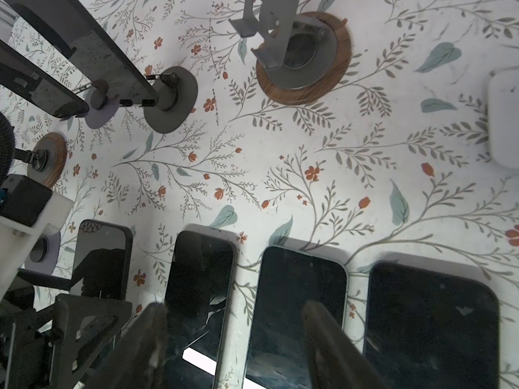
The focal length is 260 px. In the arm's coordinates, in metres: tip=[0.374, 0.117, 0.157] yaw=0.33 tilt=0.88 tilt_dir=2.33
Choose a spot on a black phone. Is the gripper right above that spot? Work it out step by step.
Black phone: at (199, 280)
Going straight down, the gripper lands at: (308, 284)
Offset right in the image ≈ -0.104 m
Offset up in the image ≈ 0.000 m
Image right, in the arm's axes = (cos(yaw), sin(yaw)) = (cos(0.33), sin(0.33)) = (0.946, 0.324)
Image up, in the arm's axes = (-sin(yaw), cos(yaw)) = (-0.324, 0.946)
Move = offset right * image right + offset up * image up = -0.104 * (0.946, 0.324) + 0.000 * (-0.324, 0.946) = (-0.098, -0.034) m
Target = tip + move = (0.374, 0.117) + (-0.098, -0.034) = (0.276, 0.083) m
Length of the move = sqrt((-0.098)^2 + (-0.034)^2) = 0.104 m
Lined up (within 0.02 m)? 0.104 >= 0.02, so no
